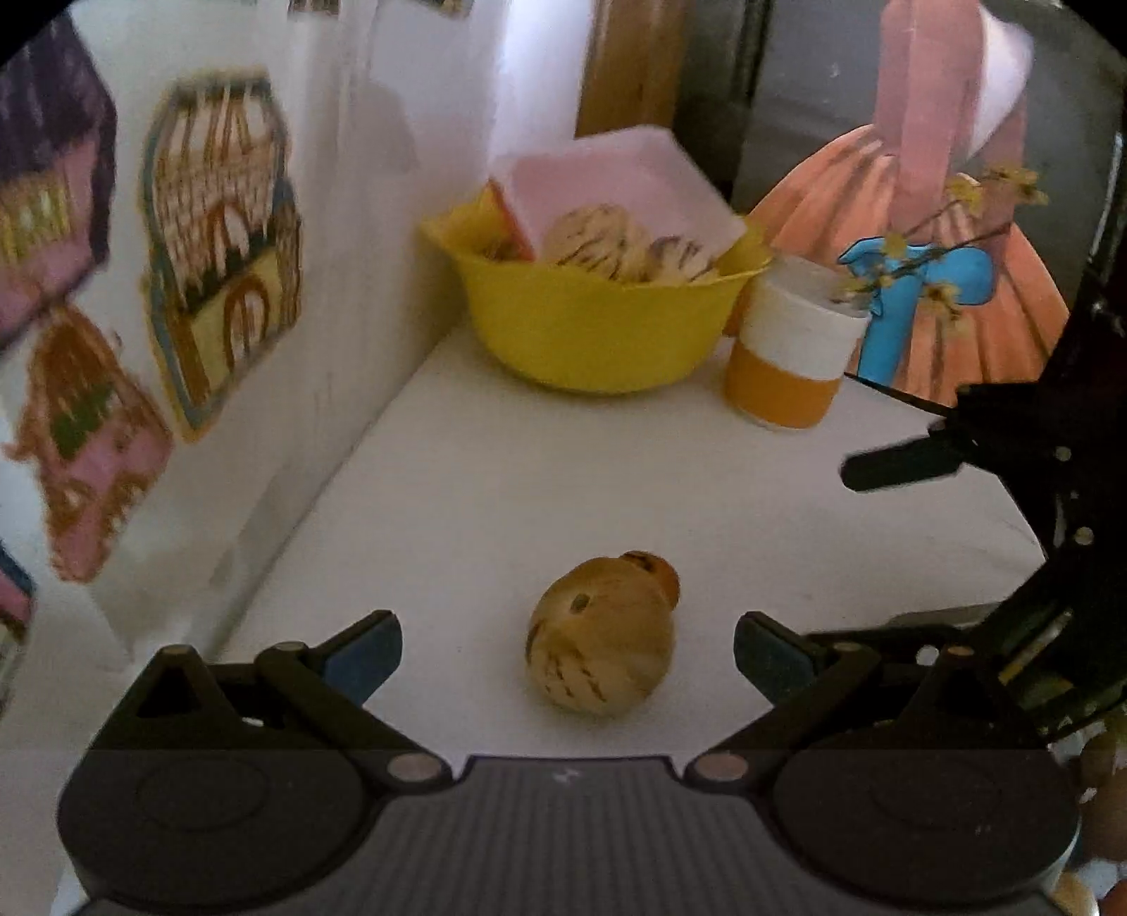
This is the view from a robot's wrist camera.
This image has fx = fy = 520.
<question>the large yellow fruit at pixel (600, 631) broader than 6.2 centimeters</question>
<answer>nope</answer>
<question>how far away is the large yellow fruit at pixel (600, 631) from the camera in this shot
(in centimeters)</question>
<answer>14.6 centimeters</answer>
